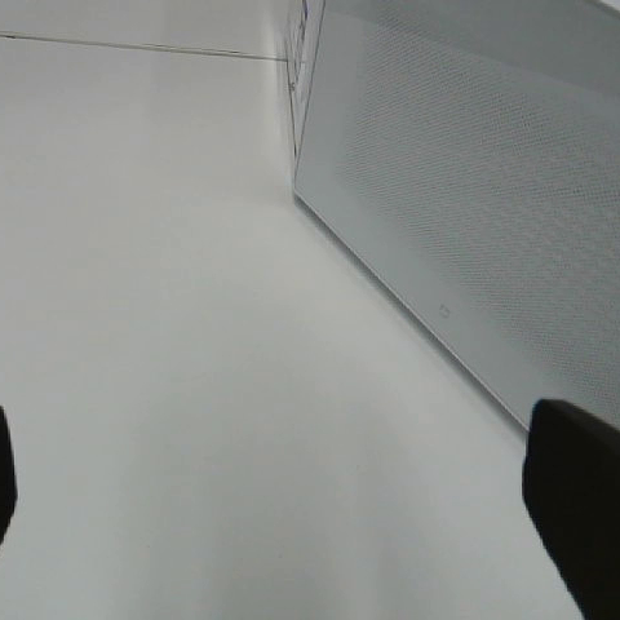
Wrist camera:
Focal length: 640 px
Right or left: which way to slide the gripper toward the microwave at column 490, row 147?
right
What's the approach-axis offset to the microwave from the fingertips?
approximately 24.3 centimeters
